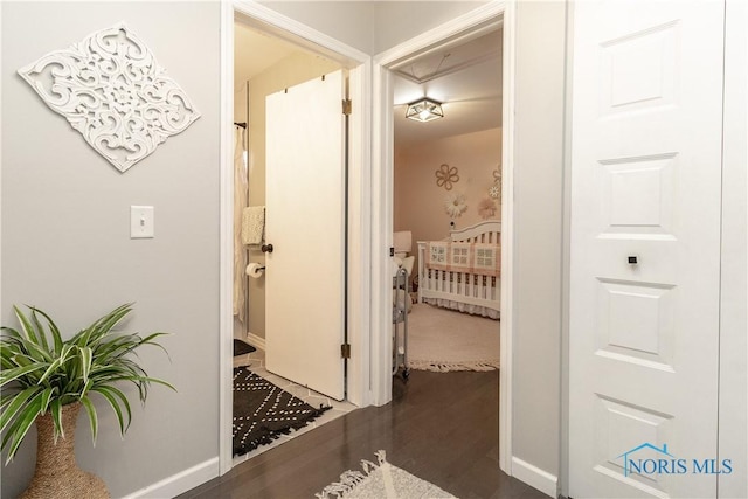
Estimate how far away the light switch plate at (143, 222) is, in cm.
148.2
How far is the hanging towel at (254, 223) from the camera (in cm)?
326.4
